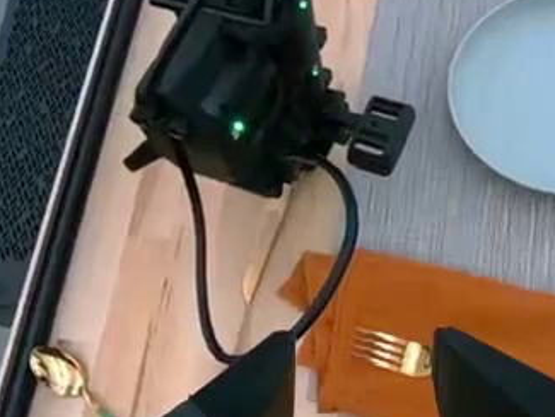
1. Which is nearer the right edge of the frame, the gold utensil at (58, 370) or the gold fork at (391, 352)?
the gold fork
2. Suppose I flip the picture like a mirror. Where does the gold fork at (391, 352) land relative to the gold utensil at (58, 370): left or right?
left
